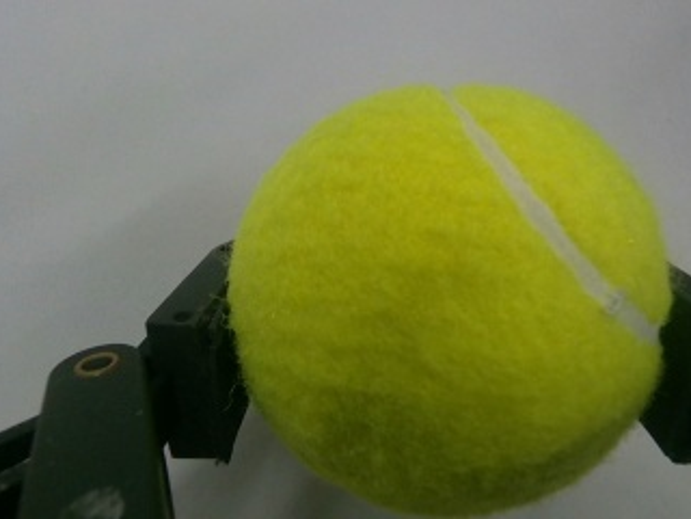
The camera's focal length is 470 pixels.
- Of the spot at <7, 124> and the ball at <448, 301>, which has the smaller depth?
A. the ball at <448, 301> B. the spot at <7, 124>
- A
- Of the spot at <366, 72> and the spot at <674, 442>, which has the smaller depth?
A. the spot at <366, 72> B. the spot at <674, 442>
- B
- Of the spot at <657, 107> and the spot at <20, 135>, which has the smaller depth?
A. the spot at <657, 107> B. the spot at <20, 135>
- B
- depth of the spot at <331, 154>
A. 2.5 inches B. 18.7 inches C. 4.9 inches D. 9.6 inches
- A
